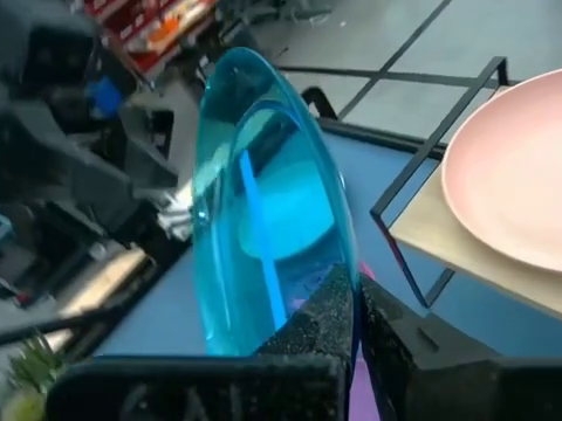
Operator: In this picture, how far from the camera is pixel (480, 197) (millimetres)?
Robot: 280 millimetres.
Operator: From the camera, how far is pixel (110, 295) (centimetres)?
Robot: 73.4 centimetres.
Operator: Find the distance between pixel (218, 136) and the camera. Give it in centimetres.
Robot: 20.8 centimetres.
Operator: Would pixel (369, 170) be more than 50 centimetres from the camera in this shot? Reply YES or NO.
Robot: YES.
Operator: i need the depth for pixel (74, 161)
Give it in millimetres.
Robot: 229 millimetres.
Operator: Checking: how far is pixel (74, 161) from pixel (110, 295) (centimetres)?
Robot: 57.5 centimetres.
